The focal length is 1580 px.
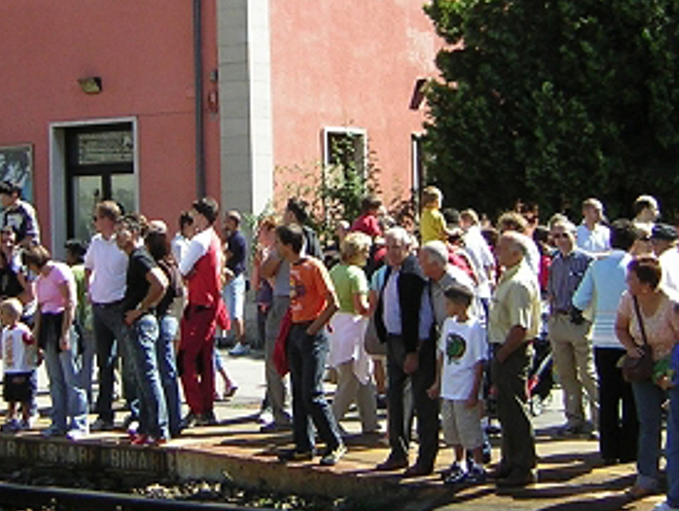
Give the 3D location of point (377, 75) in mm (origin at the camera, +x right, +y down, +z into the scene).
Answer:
(579, -2710, 23802)

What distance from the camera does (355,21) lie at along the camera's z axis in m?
23.2

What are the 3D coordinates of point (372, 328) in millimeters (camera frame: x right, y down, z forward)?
(264, 580, 12650)

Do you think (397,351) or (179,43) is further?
(179,43)

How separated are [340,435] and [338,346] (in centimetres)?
77

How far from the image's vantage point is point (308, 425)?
492 inches

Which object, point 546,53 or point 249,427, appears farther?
point 546,53

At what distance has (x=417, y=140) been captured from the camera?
79.0 feet

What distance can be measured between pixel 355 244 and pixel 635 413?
2557mm

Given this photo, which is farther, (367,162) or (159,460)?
(367,162)

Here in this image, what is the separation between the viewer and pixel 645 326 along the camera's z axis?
10575 millimetres

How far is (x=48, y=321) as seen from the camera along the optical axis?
44.5 feet

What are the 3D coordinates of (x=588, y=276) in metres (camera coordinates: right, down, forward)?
(1.86, 0.15, 11.93)

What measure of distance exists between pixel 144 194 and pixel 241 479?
32.0 feet

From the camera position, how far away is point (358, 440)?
44.0 feet

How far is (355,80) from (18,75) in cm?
493

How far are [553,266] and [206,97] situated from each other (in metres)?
8.84

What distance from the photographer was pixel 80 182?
73.9 ft

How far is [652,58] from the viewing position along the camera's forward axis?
19.1 metres

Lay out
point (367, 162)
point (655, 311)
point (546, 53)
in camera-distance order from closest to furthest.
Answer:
point (655, 311) < point (546, 53) < point (367, 162)

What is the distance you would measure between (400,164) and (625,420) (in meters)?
12.8

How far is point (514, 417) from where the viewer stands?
11185 mm

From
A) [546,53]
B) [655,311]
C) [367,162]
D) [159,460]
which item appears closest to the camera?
[655,311]
